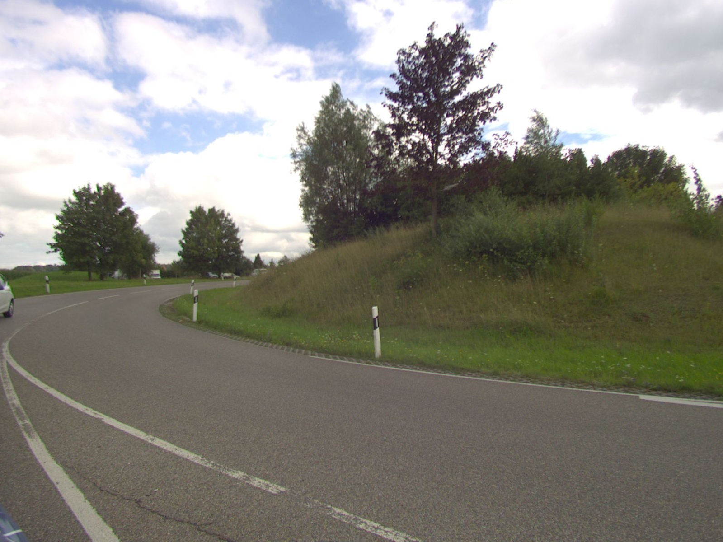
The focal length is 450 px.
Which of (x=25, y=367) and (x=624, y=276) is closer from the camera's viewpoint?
(x=25, y=367)

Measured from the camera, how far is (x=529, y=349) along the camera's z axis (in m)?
10.6

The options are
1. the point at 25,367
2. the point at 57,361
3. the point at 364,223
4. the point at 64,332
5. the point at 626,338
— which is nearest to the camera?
the point at 25,367

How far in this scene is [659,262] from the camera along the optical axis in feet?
44.5

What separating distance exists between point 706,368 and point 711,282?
490cm

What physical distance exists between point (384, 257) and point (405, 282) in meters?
3.35

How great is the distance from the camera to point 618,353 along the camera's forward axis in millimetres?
10009

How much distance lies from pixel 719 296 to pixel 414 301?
767 cm

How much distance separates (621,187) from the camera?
30.0 metres

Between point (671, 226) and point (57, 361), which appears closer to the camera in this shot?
point (57, 361)

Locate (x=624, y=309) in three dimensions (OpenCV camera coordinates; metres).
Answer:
(6.64, 0.93, 11.86)

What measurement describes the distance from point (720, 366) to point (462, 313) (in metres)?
5.79

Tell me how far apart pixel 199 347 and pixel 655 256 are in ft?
43.1

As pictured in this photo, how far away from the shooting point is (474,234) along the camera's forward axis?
15.2 m

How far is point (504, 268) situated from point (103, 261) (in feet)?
149

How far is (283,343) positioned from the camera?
11.0 m

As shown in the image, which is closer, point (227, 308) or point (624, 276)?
point (624, 276)

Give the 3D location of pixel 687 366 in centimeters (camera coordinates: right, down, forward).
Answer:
(607, 174, 883)

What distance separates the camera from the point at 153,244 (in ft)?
210

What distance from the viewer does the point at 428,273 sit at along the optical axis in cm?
1535

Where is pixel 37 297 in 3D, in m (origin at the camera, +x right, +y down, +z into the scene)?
(-19.28, 1.55, 25.70)

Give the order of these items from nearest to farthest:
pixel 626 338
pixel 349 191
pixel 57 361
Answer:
pixel 57 361 → pixel 626 338 → pixel 349 191

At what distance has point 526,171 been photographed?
87.2ft
